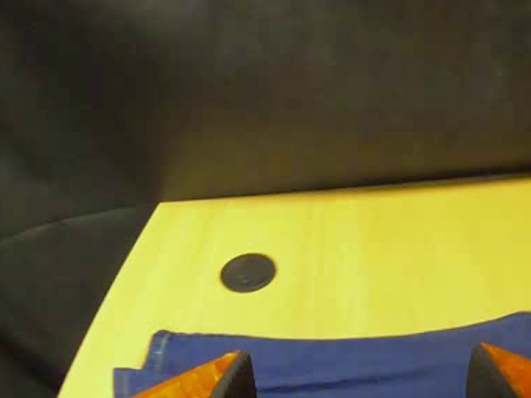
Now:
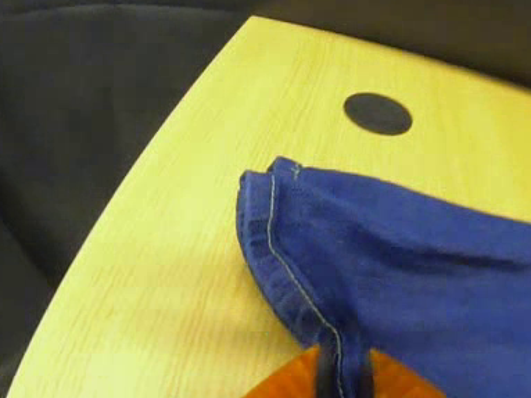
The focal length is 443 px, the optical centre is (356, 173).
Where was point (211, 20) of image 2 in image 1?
[131, 215]
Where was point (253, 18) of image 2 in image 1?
[161, 205]
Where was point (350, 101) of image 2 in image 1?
[226, 268]
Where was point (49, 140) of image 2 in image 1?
[59, 329]
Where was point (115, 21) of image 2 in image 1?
[62, 233]
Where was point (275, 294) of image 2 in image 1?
out of view
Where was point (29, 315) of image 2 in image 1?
out of view
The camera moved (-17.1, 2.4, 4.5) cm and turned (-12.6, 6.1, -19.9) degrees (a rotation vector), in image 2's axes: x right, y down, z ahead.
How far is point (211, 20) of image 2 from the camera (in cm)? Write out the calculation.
In image 1: (131, 215)
Lens distortion: too large to triangulate
Depth by eye: about 40.5 cm
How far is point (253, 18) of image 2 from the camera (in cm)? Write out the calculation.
In image 1: (161, 205)
Lens distortion: too large to triangulate
Depth by eye: about 40.7 cm
